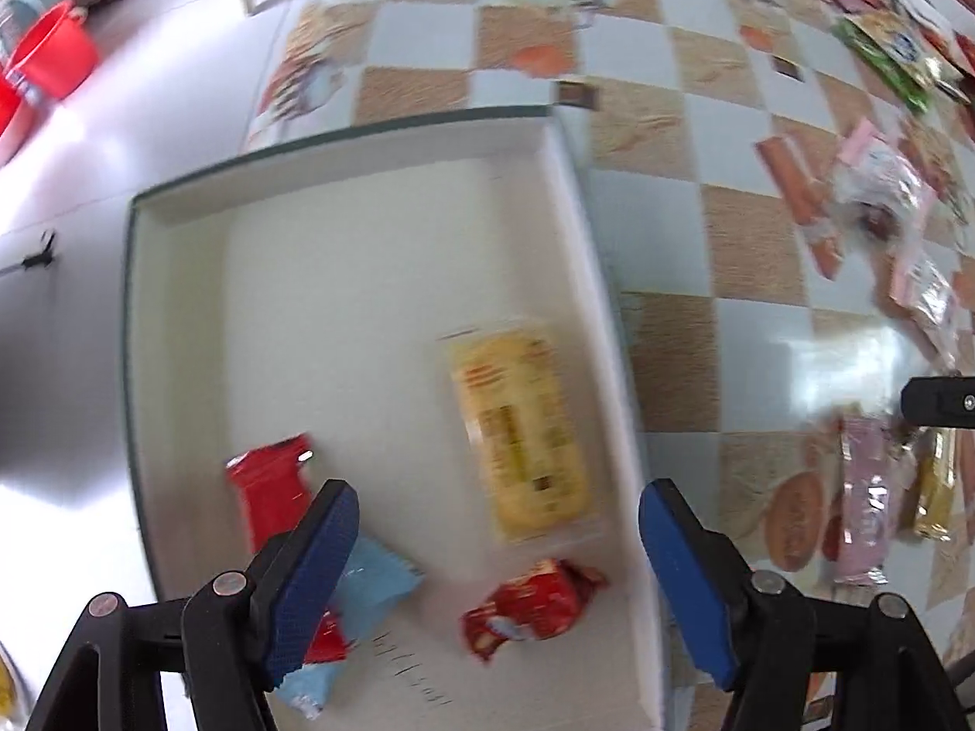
If I flick the shallow white box at pixel (x=296, y=281) sideways toward whichever left-or-right border of the image is farthest, does it go left or right?
(a) left
(b) right
b
If the wrist camera were aimed at the pale pink packet at pixel (x=872, y=498), which way should it pan to aim at the yellow packet at pixel (x=511, y=400), left or right?
(a) left
(b) right
a
Working leftmost-first in the camera view, which should be grasped before the other, the yellow packet at pixel (x=511, y=400) or the pale pink packet at pixel (x=872, y=498)?
(a) the yellow packet
(b) the pale pink packet
a
Moving sideways at a steady speed, the shallow white box at pixel (x=296, y=281) would exit the picture slowest by heading which way, left or right?
(a) right
(b) left
a
If the photo is revealed on screen with a downward wipe, which of the red bar wrapper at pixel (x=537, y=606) or the yellow packet at pixel (x=511, y=400) shows up first?
(a) the red bar wrapper
(b) the yellow packet
b
